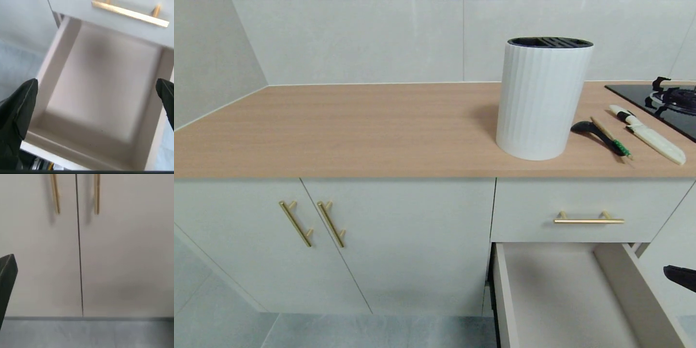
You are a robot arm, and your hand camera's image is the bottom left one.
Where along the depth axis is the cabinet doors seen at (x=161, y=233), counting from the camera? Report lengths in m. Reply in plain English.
I'd estimate 0.506 m.

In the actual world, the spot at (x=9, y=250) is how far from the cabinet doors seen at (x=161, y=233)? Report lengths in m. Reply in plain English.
0.352 m or so.

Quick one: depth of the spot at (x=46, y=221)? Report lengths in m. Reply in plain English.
It's 0.481 m away.

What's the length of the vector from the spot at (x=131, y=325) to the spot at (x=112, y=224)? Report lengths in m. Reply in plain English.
Just about 0.497 m.

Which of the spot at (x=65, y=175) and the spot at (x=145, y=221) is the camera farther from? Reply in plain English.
The spot at (x=145, y=221), by depth.

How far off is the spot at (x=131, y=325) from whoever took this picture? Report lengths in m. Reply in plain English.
Approximately 0.850 m.

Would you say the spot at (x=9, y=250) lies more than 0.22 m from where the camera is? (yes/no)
yes

